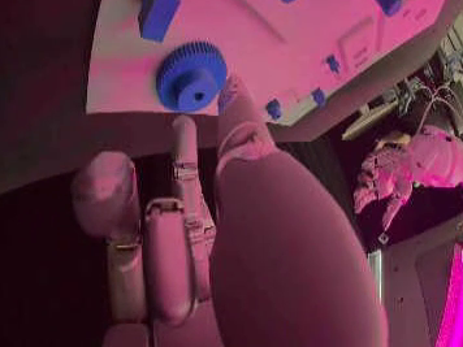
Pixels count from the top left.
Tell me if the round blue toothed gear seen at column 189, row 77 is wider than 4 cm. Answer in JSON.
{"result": true}
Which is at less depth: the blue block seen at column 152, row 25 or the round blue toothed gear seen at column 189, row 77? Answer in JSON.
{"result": "blue block"}
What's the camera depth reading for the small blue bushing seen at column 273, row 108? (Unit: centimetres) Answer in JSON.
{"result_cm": 25}
